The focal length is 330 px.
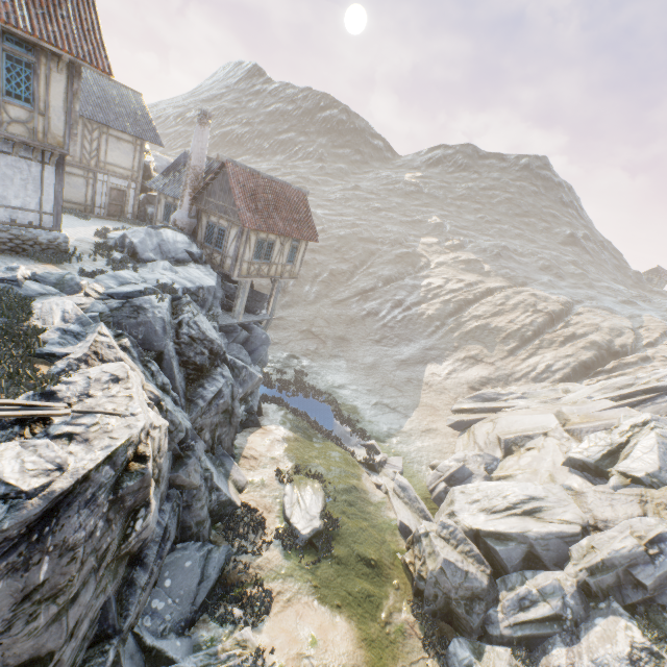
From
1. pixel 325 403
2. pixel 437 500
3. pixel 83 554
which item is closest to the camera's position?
pixel 83 554

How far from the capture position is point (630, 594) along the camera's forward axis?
1197cm

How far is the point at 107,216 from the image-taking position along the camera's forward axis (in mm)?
23641

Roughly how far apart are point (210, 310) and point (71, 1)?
12521mm

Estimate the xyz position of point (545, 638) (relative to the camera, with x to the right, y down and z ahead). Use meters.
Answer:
(7.73, 11.10, 12.15)

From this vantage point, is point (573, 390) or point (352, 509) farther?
point (573, 390)

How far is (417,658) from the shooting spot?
1184 cm

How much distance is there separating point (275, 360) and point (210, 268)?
1506 centimetres

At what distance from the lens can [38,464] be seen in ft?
15.7

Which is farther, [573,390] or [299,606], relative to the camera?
[573,390]

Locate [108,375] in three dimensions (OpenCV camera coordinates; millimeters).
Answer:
(-4535, 852, 6734)

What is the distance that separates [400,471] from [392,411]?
7.51m

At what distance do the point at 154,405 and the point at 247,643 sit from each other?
308 inches

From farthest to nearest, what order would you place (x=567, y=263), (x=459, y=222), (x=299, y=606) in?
(x=459, y=222) > (x=567, y=263) > (x=299, y=606)

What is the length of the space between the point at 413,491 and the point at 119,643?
16.6 meters

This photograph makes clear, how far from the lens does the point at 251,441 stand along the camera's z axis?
19094 mm

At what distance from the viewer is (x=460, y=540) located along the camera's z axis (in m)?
15.1

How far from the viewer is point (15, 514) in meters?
4.27

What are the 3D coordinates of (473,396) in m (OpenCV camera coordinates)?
(13.31, 5.99, 31.67)

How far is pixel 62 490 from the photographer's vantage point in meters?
4.74

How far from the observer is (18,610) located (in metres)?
4.43

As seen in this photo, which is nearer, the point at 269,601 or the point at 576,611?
the point at 269,601

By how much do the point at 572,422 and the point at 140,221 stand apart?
113 feet
